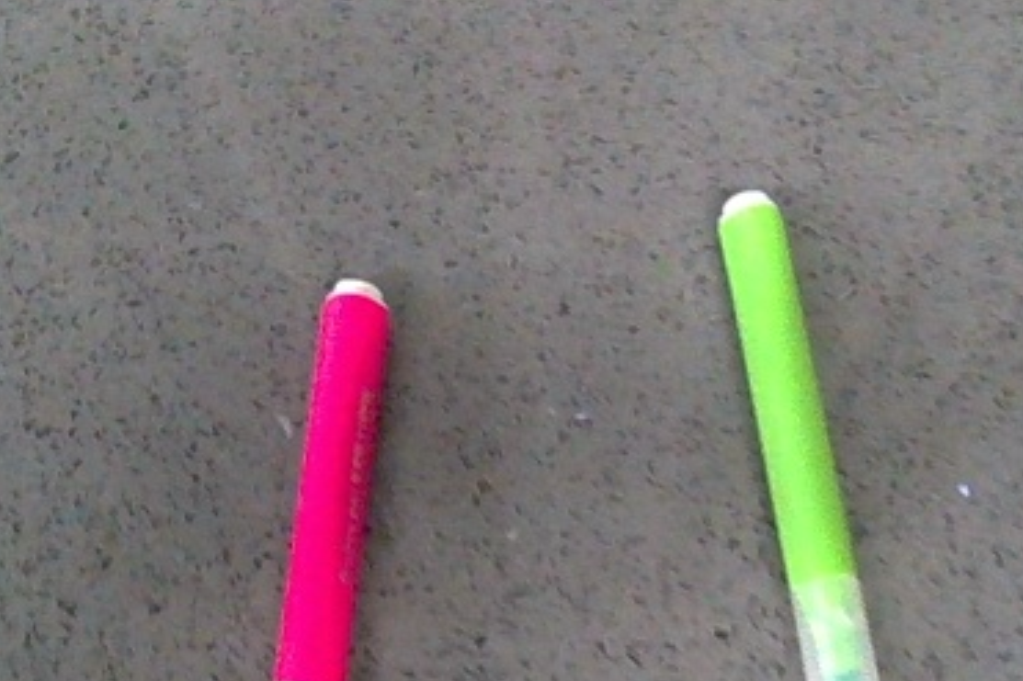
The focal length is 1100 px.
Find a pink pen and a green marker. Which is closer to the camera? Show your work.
Pink pen: pixel (357, 321), depth ~ 25.7 cm
Green marker: pixel (842, 676), depth ~ 23.0 cm
Depths: 23.0 < 25.7
Closer: green marker
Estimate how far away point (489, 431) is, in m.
0.260
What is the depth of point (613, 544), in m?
0.251
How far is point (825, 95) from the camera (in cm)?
28.6
